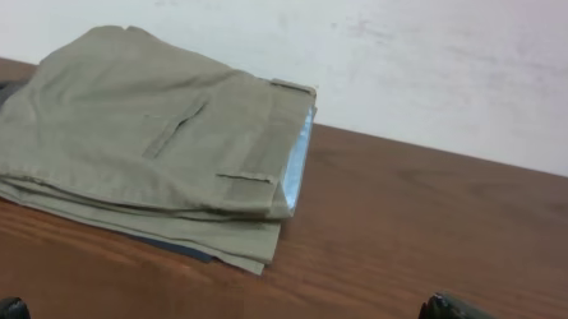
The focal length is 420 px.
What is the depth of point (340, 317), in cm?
31.1
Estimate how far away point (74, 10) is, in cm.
57.2
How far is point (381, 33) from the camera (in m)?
0.528
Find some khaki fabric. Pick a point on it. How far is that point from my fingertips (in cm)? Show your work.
Where the fingertips would meet: pixel (221, 318), depth ~ 9.5 cm
Khaki fabric: pixel (139, 139), depth ~ 36.8 cm
Forward = object depth - fingertip depth = 36.8 - 9.5 = 27.3 cm
Right of the fingertips ~ -7.5 cm
Down from the fingertips ~ -6.2 cm
Distance = sqrt(forward**2 + right**2 + down**2) = sqrt(27.3**2 + (-7.5)**2 + (-6.2)**2) = 29.0 cm
